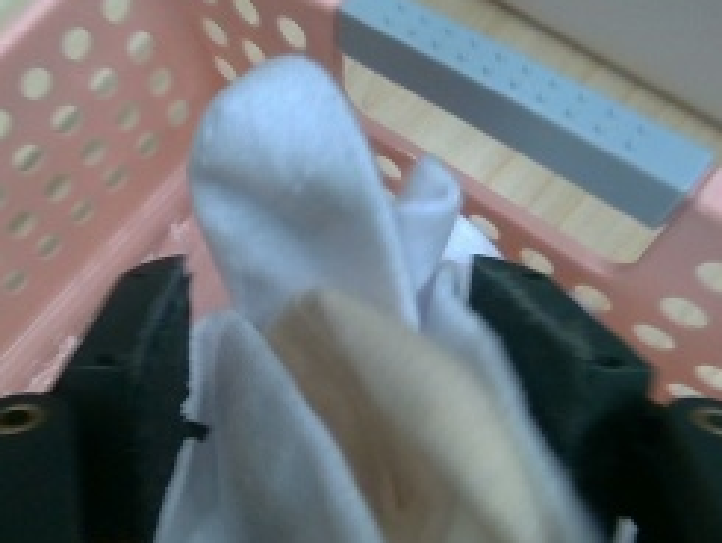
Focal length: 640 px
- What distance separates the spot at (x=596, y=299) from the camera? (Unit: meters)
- about 0.158 meters
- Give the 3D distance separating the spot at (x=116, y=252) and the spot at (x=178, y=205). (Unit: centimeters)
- about 2.6 centimeters
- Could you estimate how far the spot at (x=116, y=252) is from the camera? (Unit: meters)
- about 0.207 meters
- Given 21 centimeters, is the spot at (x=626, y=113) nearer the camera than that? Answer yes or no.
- yes
